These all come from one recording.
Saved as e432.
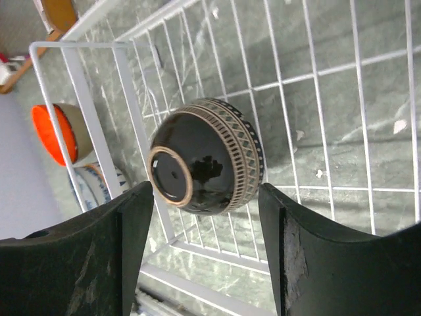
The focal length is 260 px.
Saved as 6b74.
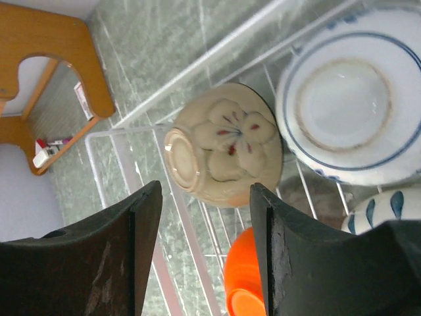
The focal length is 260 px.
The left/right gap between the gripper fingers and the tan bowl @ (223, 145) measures one centimetre to the right.
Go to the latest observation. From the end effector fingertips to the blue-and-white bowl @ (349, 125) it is eight centimetres.
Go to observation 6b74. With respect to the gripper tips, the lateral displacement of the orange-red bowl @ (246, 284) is three centimetres to the right.
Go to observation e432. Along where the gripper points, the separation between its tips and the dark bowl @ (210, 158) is four centimetres.
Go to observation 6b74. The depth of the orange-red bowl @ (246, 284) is twenty-one centimetres.
